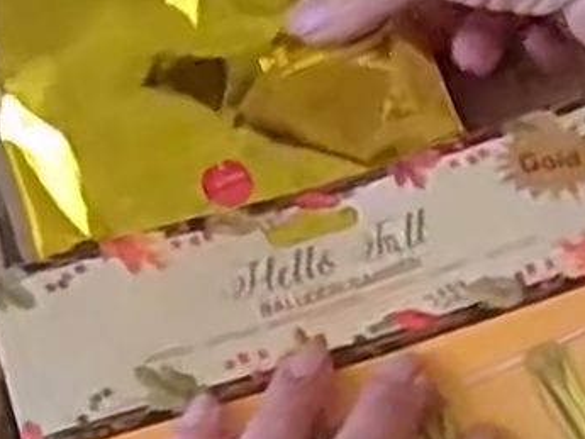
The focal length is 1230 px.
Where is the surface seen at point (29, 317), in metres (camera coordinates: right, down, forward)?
(-0.073, 0.027, 0.345)

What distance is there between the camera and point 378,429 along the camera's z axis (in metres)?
0.32

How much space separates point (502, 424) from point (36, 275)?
0.14m

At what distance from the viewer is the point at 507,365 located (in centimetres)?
35.1

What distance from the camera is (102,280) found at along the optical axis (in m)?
0.35

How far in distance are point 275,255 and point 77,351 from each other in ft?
0.21

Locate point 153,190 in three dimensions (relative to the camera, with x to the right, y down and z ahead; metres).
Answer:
(-0.041, -0.009, 0.365)

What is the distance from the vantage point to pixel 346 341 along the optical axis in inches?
13.88

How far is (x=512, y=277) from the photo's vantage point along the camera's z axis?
1.195 ft

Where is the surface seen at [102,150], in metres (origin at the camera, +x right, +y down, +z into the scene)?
(-0.057, -0.021, 0.367)

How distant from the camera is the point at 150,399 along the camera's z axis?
338 mm

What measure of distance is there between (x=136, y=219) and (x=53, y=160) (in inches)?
1.23

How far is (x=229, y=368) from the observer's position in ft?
1.13

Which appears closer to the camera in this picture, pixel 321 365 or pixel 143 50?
pixel 321 365

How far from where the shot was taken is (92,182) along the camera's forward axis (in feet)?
1.19

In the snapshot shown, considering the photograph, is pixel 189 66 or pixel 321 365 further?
pixel 189 66

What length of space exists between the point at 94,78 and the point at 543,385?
16.0 centimetres

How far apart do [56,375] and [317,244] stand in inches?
3.34

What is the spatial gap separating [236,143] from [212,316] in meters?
0.06

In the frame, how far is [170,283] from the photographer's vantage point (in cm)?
35.5
